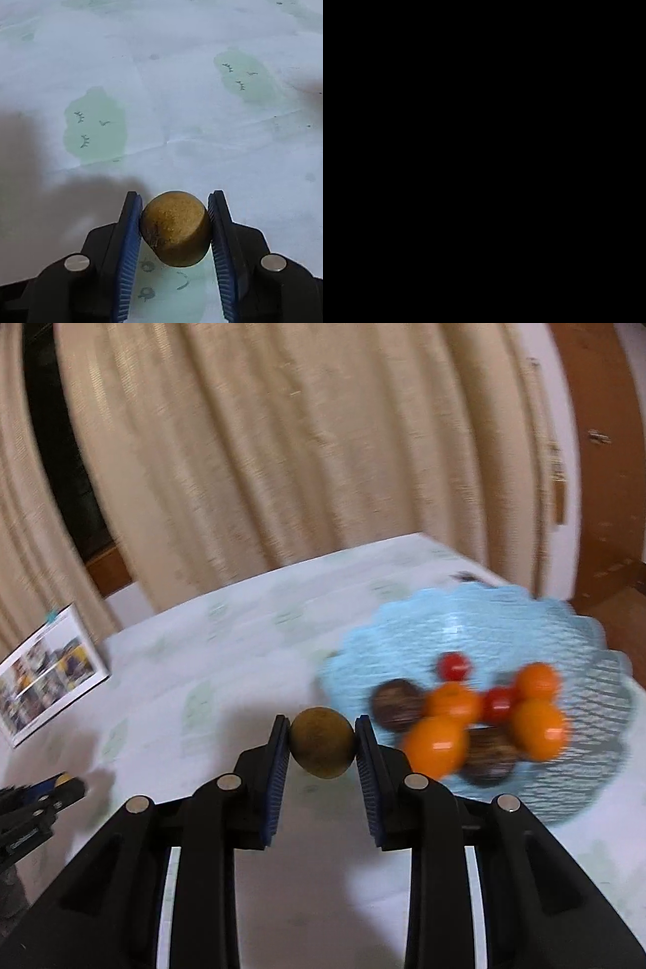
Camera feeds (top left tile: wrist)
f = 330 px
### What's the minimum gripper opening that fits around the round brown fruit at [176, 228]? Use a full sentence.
The true width of the round brown fruit at [176, 228] is 2.3 centimeters.

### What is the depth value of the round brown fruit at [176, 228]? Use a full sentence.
The z-distance from the camera to the round brown fruit at [176, 228] is 10.3 centimeters.

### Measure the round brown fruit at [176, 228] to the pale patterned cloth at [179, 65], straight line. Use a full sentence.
The Euclidean distance from the round brown fruit at [176, 228] to the pale patterned cloth at [179, 65] measures 17.3 centimeters.

